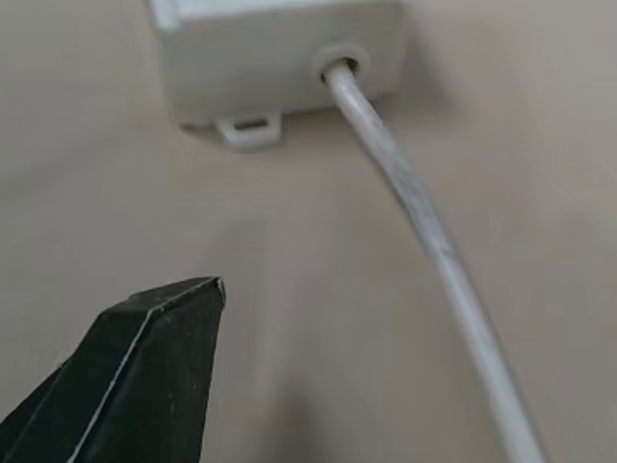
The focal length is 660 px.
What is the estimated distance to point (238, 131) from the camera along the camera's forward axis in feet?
0.558

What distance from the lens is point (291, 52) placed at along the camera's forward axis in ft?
0.516

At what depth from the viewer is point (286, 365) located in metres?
0.136

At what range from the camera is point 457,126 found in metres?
0.172

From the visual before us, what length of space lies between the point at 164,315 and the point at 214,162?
95 millimetres

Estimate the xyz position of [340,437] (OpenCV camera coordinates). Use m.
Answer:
(0.006, 0.040, 0.127)

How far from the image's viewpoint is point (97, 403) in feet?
0.216

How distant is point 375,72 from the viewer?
167 mm

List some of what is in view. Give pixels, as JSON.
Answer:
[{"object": "thin white cord", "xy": [457, 283]}]

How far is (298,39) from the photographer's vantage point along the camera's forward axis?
155mm

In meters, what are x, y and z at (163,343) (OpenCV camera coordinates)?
(-0.017, 0.013, 0.078)

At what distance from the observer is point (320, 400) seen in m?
0.132
